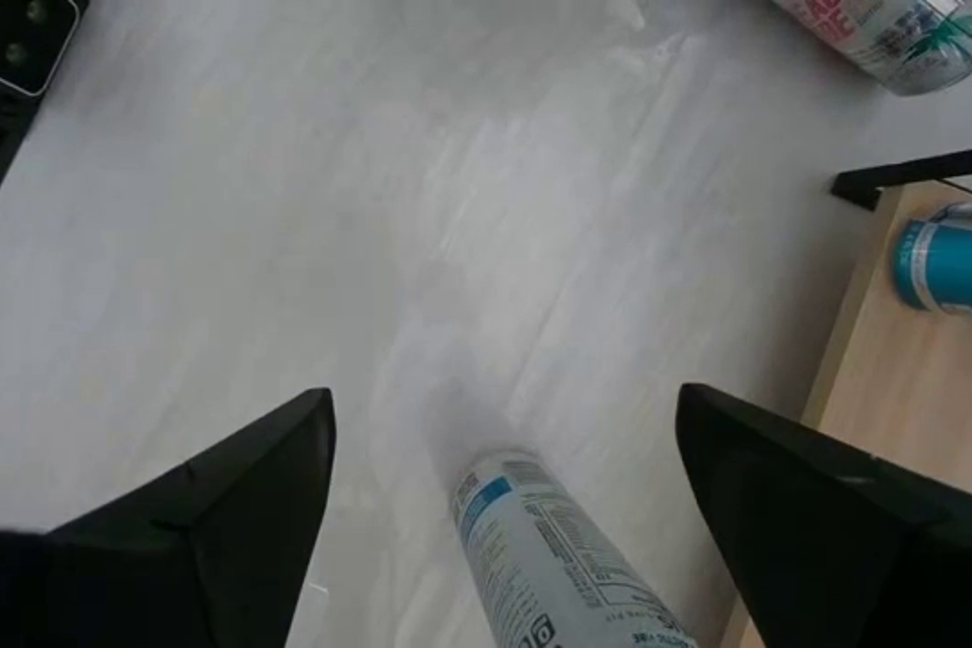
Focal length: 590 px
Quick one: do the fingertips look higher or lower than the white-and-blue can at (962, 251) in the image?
lower
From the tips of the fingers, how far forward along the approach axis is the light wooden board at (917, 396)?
16.0 cm
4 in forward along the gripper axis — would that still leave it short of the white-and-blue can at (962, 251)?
yes
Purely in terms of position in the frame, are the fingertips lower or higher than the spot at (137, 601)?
higher
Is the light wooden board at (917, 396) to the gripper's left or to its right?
right
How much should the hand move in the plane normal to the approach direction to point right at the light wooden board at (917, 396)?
22.1 cm to the right and 7.9 cm down
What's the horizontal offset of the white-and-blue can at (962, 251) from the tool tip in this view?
20.5 cm to the right
